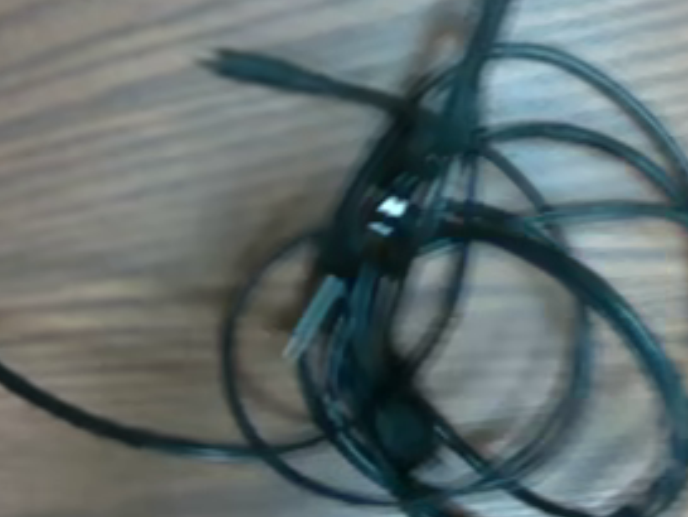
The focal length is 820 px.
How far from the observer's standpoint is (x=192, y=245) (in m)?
0.277

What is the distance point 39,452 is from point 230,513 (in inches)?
2.59

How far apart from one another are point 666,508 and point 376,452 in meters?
0.108

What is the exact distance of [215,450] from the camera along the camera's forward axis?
28.3 centimetres

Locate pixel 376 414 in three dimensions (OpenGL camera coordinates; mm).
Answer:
(12, -52, -270)

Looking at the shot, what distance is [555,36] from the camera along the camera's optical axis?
264mm

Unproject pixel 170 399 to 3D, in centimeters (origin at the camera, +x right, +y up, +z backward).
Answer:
(-5.6, -4.7, -28.2)

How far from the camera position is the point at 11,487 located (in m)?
0.288

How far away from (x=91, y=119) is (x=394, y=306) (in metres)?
0.112

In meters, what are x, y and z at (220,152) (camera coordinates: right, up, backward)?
(-0.038, 0.034, -0.273)

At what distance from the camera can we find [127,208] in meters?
0.276

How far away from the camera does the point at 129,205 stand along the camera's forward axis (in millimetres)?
276

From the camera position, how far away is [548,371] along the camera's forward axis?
0.905 feet

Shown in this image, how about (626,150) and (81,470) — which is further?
(81,470)

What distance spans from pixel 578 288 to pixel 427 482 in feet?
0.280

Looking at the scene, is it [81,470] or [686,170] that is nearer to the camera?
[686,170]

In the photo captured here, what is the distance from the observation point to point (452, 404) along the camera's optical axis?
27.8 cm

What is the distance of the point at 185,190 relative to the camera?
27.5 centimetres

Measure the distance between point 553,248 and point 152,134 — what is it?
0.442 ft

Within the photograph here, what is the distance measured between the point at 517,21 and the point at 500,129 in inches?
1.39
